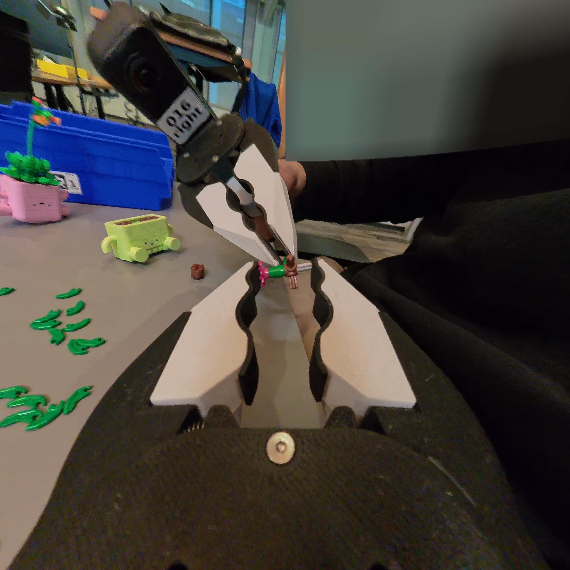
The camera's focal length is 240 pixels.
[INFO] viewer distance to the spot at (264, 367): 0.213 metres.
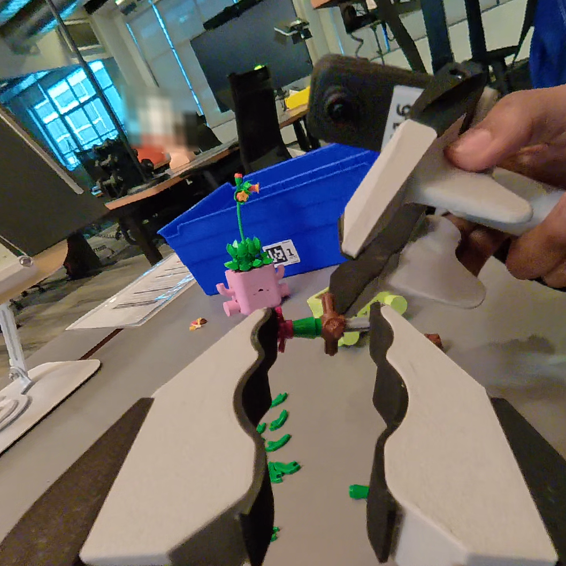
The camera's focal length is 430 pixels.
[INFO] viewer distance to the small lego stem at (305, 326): 0.141 metres.
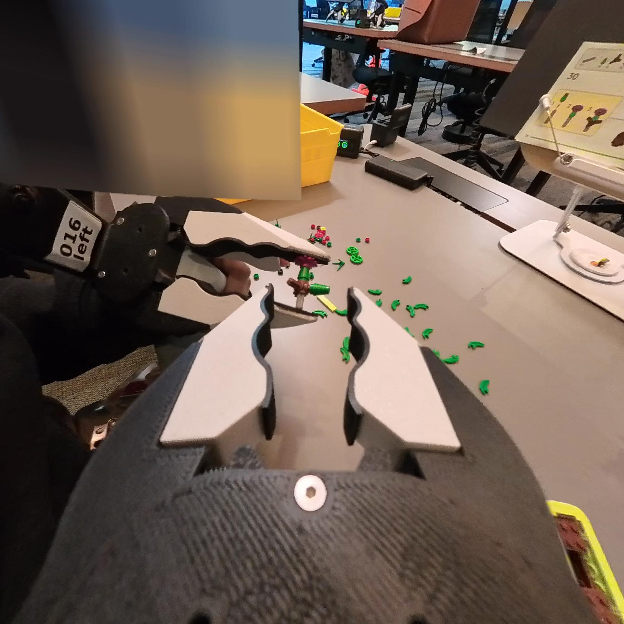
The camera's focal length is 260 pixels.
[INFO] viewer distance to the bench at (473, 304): 0.351 metres.
